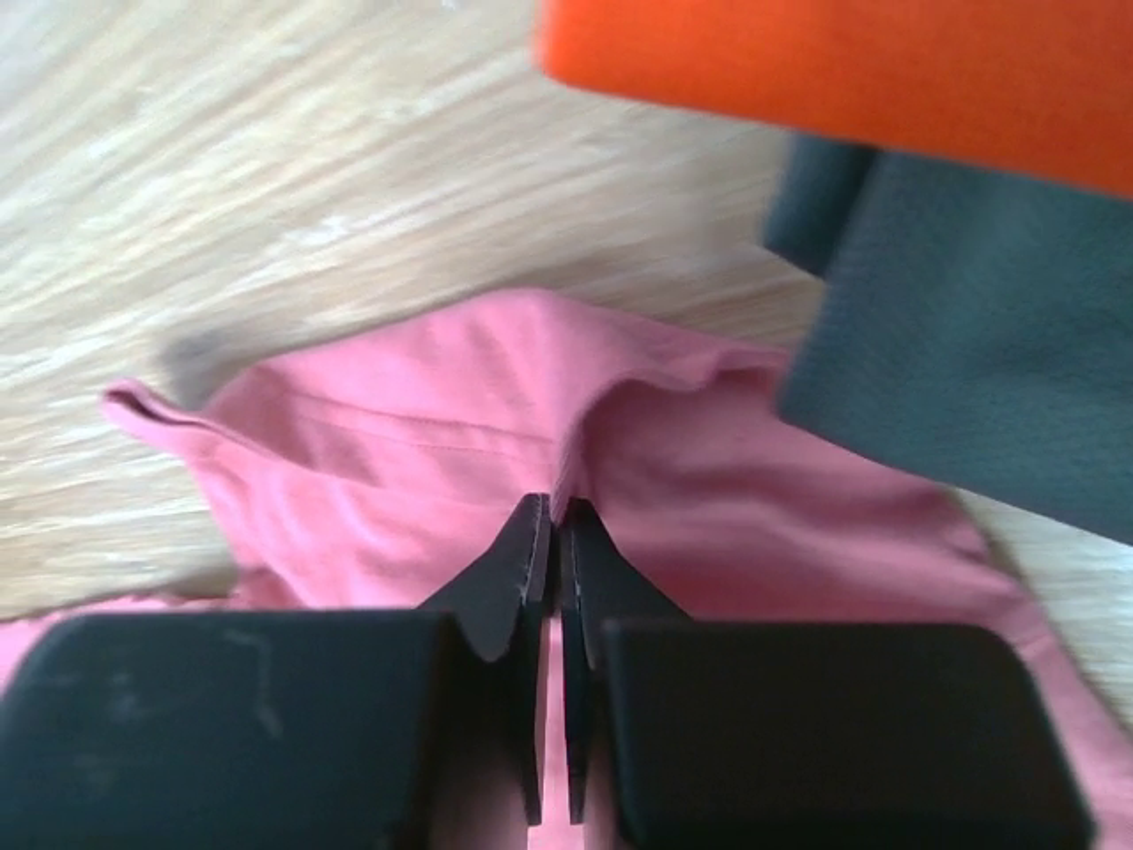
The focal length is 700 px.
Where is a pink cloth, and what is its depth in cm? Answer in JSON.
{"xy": [360, 464], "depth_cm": 18.7}
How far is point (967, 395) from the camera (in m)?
0.077
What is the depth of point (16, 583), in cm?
33.1
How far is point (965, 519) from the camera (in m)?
0.127
